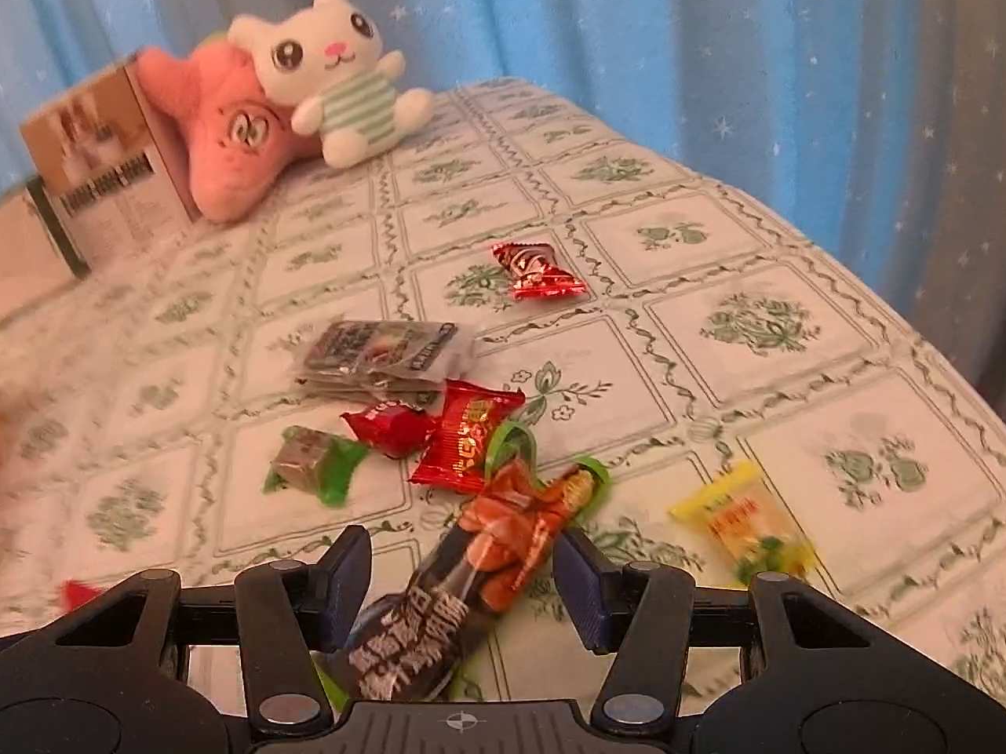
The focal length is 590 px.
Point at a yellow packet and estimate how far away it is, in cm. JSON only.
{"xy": [734, 509], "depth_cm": 16.2}
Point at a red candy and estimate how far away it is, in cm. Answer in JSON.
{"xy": [394, 427], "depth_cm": 21.8}
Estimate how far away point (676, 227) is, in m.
0.302
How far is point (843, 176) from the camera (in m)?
0.738
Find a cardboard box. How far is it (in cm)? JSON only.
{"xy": [111, 158], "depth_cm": 45.8}
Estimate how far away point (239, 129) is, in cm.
47.6
